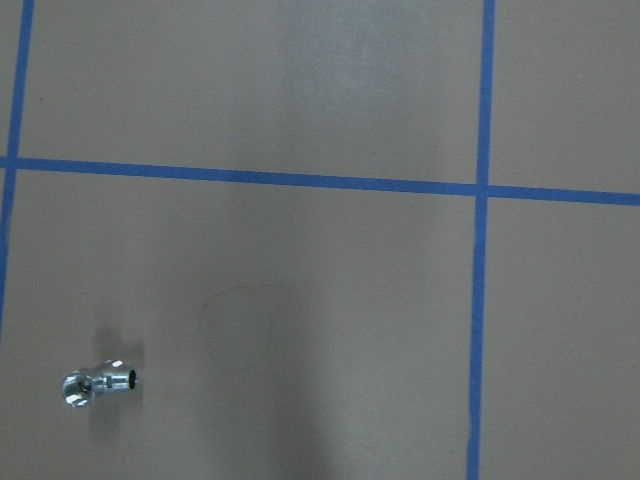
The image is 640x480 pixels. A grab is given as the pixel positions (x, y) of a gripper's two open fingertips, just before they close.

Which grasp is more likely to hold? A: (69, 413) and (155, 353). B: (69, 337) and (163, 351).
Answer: A

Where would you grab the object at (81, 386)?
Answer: [[97, 415], [110, 347]]

